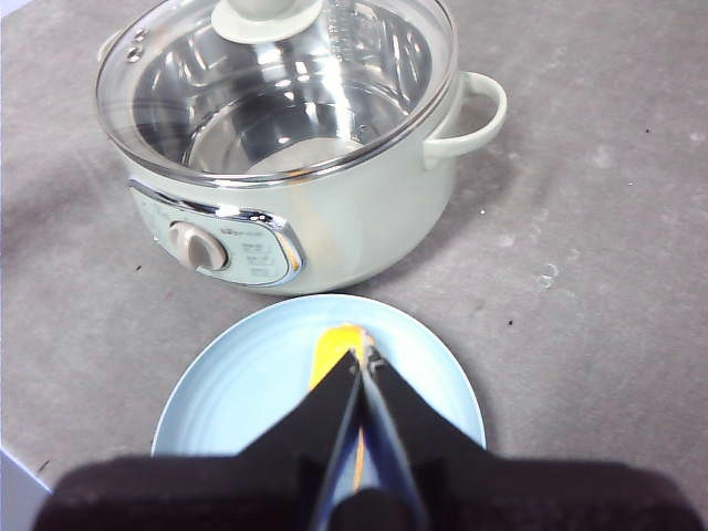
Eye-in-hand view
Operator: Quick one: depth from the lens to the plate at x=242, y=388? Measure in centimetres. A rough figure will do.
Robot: Its depth is about 34 cm.
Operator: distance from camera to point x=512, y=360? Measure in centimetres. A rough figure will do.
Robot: I'd estimate 34 cm.
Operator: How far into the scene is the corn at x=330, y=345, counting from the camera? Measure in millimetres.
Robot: 337 mm, roughly.
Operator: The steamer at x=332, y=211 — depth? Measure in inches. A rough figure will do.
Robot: About 12 in.
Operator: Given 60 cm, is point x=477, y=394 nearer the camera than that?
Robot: Yes
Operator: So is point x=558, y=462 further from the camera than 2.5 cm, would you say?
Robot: Yes
